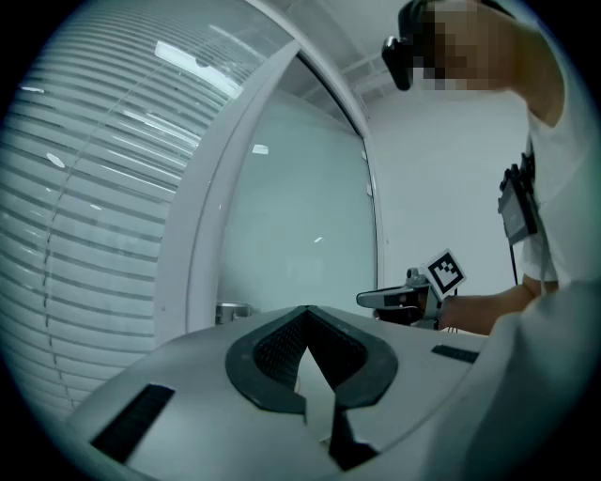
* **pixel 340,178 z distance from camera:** 79.2 centimeters
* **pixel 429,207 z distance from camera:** 86.1 centimeters
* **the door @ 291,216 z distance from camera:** 61.1 centimeters
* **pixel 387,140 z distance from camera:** 121.1 centimeters
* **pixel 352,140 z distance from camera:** 99.3 centimeters
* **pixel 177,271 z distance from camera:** 12.5 centimeters
